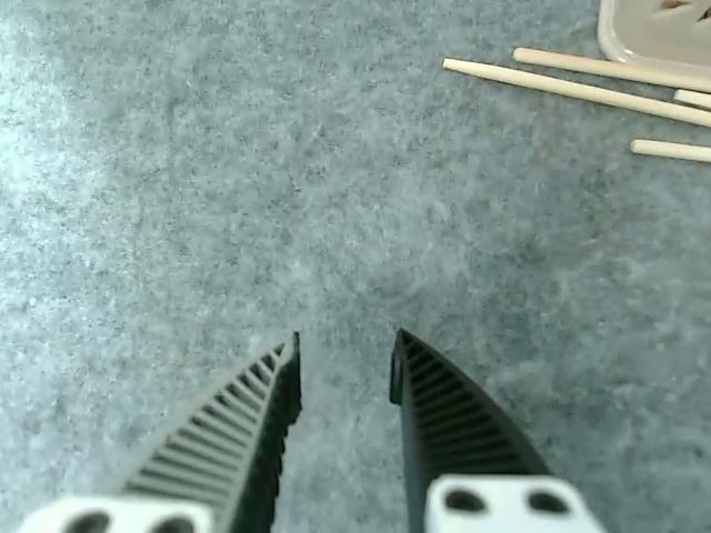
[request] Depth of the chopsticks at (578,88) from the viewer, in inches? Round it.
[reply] Around 7 inches
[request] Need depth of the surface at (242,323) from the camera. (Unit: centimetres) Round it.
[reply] Around 18 centimetres
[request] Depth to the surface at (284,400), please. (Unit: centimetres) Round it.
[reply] Around 11 centimetres
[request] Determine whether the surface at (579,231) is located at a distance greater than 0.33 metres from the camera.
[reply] No
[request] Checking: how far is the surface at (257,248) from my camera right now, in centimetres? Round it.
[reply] Around 18 centimetres
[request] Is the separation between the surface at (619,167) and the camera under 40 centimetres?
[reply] Yes
